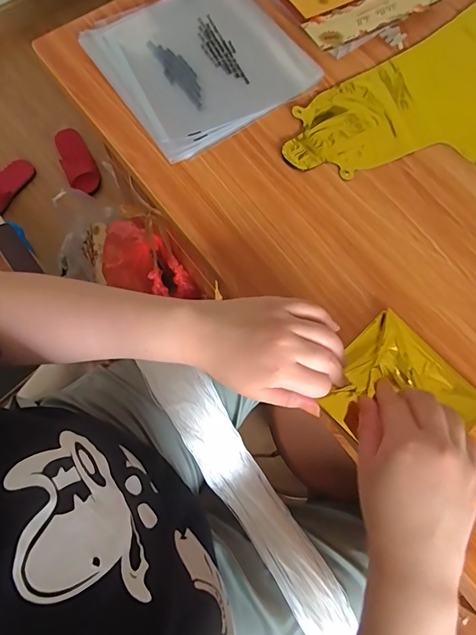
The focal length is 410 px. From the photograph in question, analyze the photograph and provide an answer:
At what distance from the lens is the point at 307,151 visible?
450 mm

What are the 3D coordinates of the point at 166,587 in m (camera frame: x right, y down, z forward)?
(-0.051, 0.191, 0.290)

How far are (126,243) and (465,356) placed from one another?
1.762ft

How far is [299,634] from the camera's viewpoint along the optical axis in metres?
0.479

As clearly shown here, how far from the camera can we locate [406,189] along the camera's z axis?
0.446 meters

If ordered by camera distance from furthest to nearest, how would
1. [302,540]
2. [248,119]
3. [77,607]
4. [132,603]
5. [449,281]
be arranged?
[302,540]
[248,119]
[449,281]
[132,603]
[77,607]

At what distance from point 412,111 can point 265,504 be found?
521mm

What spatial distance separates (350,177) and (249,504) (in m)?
0.427

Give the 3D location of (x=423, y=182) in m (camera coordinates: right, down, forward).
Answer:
(0.199, -0.146, 0.450)

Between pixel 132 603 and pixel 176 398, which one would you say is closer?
pixel 132 603

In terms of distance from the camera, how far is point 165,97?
0.480 m

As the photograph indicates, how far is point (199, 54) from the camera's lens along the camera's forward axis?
488 millimetres

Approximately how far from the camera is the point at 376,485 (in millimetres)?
300

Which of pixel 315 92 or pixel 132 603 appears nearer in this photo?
pixel 132 603

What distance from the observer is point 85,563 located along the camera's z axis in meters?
0.248

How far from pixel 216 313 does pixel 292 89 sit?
29.2cm

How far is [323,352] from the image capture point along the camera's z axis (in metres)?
0.336

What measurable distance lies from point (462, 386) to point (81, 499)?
0.332 meters

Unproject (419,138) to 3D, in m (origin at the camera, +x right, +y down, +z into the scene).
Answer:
(0.202, -0.200, 0.466)

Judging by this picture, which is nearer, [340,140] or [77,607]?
[77,607]

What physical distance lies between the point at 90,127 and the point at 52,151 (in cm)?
15.3

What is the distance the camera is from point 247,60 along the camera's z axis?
1.585ft

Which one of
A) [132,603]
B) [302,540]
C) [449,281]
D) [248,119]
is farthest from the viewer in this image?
[302,540]
